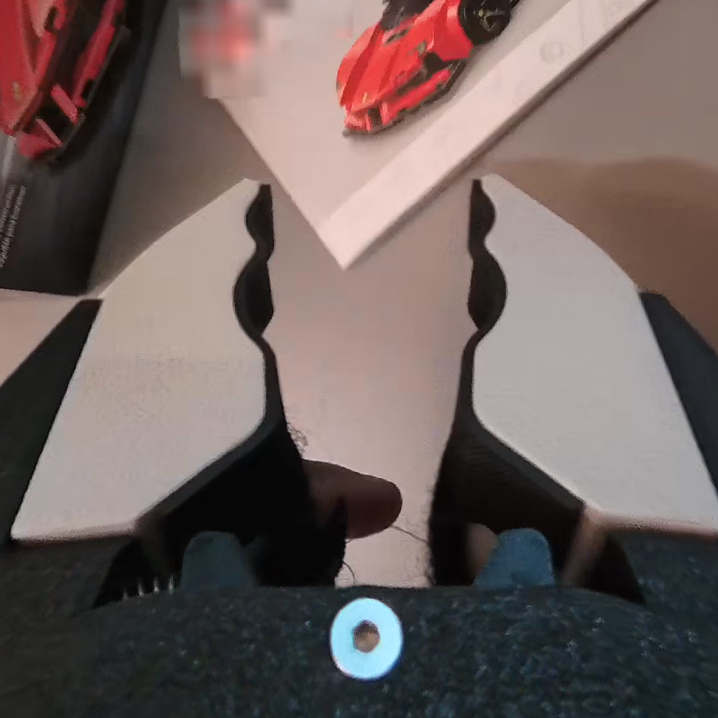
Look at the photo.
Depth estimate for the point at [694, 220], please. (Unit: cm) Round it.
16 centimetres
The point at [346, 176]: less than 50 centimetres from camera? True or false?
true
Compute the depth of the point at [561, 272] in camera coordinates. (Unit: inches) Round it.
4 inches
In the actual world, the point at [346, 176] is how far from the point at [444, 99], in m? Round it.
0.04 metres
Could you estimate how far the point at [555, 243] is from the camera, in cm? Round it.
10 centimetres
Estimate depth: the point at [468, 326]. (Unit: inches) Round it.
7 inches
